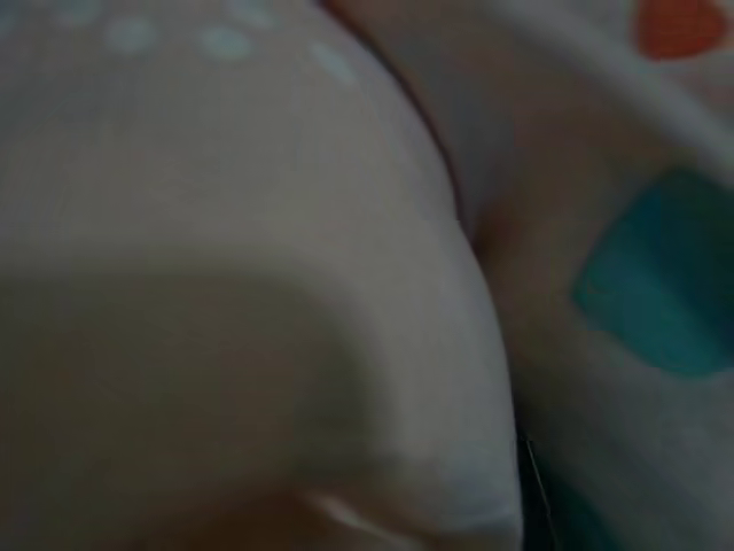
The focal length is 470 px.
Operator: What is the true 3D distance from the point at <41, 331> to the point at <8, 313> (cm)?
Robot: 0.6 centimeters.
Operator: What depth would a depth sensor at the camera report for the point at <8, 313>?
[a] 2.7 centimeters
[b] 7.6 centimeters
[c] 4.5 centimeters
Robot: [b]
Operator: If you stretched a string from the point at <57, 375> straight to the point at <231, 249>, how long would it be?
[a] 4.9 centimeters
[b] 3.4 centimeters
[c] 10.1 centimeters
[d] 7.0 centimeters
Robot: [b]
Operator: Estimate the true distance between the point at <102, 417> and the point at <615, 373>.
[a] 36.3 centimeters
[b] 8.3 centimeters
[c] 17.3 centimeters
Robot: [b]
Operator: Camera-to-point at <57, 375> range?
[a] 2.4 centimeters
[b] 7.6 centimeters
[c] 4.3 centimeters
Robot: [b]
